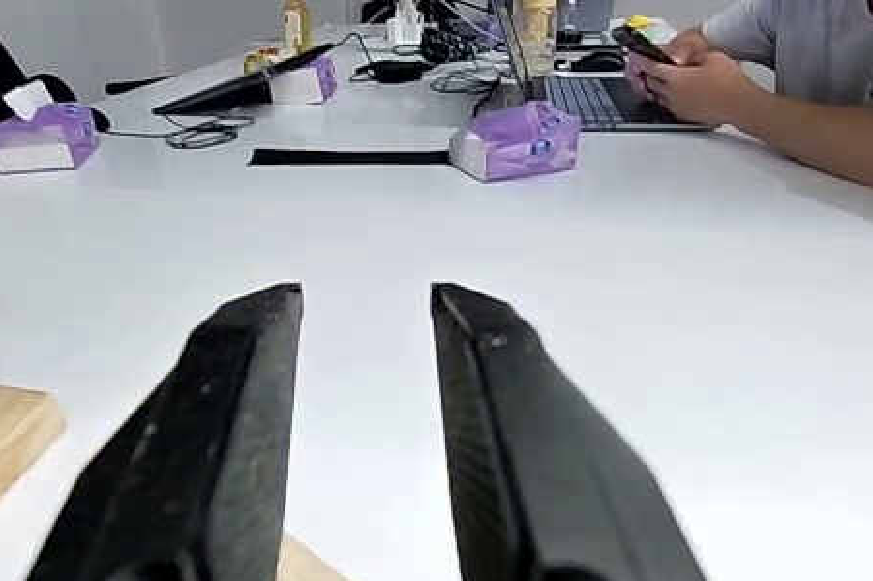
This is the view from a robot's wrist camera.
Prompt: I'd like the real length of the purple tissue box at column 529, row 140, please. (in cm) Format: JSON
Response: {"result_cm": 13.5}

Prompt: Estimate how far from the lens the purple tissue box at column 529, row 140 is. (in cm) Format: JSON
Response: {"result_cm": 61.4}

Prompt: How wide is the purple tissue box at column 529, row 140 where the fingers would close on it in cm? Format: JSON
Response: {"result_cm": 7.2}

